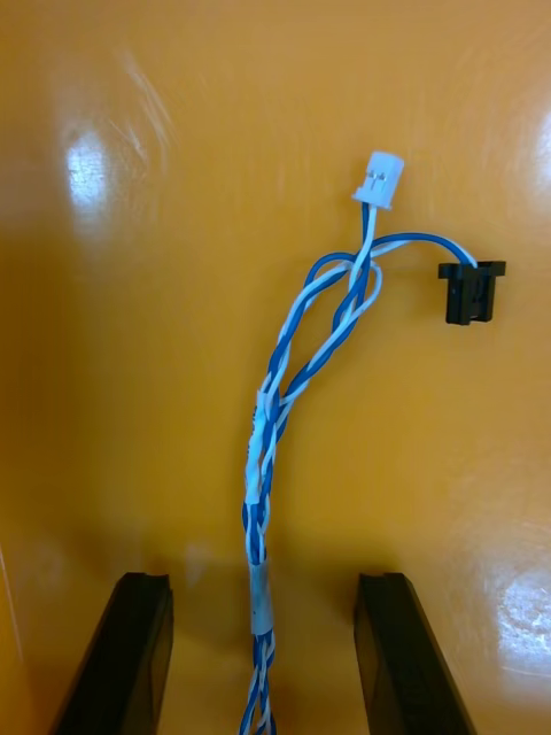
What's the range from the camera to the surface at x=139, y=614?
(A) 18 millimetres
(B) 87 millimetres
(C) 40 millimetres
B
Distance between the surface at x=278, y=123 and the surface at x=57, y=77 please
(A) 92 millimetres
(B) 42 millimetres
B
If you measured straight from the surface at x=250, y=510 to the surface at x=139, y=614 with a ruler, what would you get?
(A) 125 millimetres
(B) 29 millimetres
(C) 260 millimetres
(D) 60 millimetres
B
